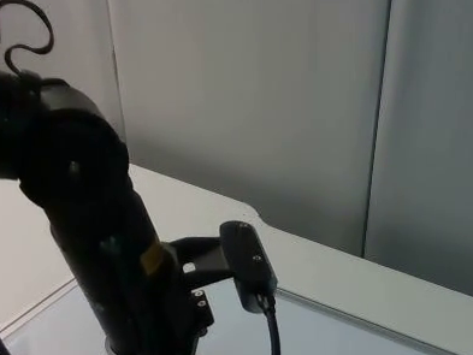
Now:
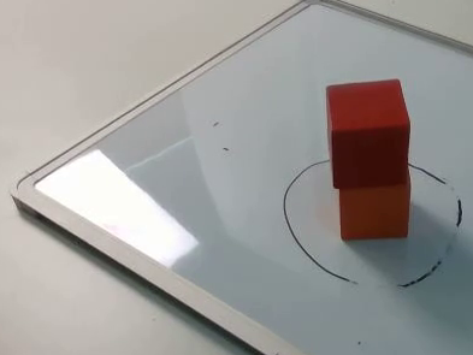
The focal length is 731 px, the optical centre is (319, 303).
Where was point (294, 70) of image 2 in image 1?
hidden
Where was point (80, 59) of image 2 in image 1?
out of view
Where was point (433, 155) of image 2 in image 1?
out of view
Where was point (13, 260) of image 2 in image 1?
out of view
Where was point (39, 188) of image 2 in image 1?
out of view
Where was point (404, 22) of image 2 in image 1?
hidden
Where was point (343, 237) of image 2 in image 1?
out of view
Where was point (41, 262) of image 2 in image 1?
out of view
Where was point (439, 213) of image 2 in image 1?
out of view
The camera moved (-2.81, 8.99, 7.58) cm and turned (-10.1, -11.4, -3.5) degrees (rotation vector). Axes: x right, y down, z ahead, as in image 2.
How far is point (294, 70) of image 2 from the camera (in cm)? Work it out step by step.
Same point in image 1: hidden, so can't triangulate
Depth ≈ 68.9 cm
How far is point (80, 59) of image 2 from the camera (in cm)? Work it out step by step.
Same point in image 1: out of view, so can't triangulate
Depth ≈ 72.6 cm
